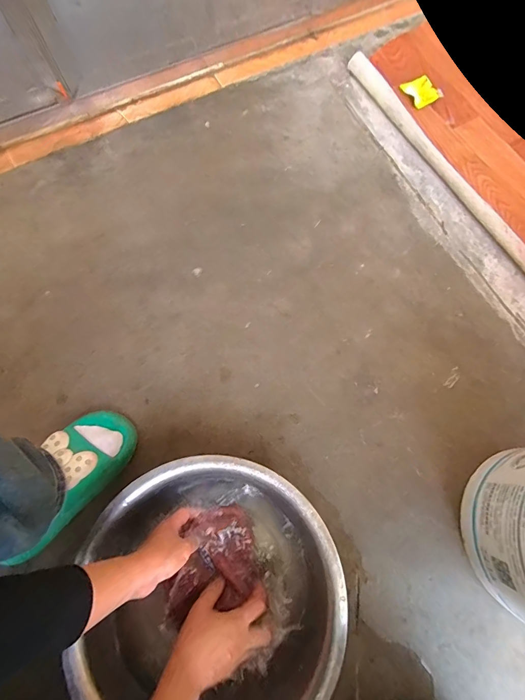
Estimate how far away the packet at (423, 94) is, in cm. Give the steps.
Edge pixels: (399, 85), (443, 96)
True span ≈ 10.5 cm
Span in the image = √((443 − 399)² + (96 − 85)²) = 45 px
Focal length ≈ 340 px
Distance = focal length × true span / span in the image = 340 × 10.5 / 45 = 79.3 cm
